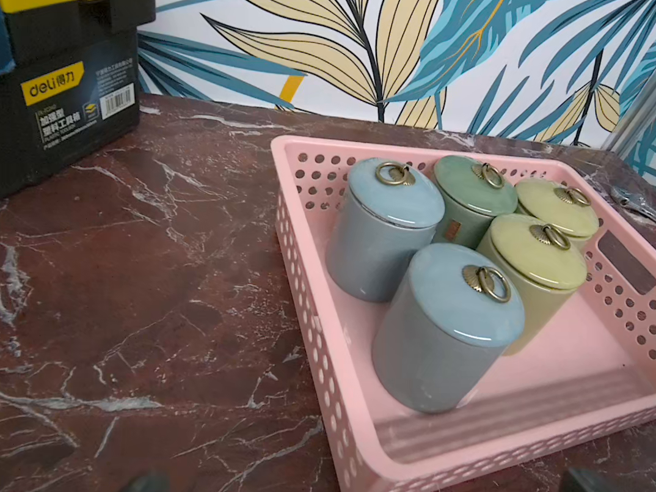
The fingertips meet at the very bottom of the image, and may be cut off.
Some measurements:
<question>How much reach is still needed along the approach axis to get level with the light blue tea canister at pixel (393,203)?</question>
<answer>8.7 in more.</answer>
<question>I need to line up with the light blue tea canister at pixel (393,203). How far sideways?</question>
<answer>Close to 0.9 in to the right.</answer>
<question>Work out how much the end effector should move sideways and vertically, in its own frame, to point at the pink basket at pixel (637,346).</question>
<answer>Go 10.3 in to the right and 6.3 in down.</answer>
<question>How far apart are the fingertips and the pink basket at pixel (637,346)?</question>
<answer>Approximately 15.5 in.</answer>
